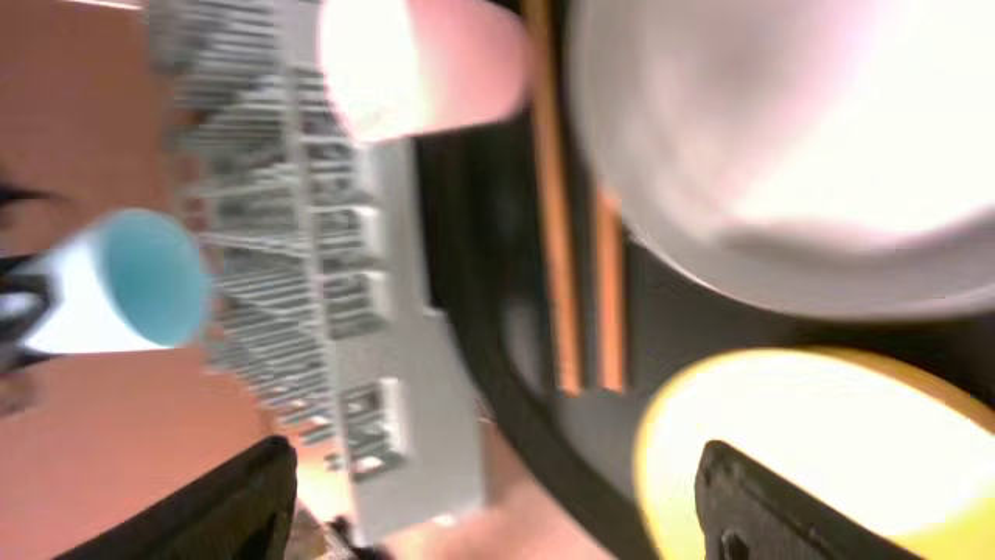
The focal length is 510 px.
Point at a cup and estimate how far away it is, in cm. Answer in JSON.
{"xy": [423, 59], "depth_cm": 21.4}
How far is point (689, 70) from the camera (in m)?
0.200
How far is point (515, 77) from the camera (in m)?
0.259
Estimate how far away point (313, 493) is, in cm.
74.1
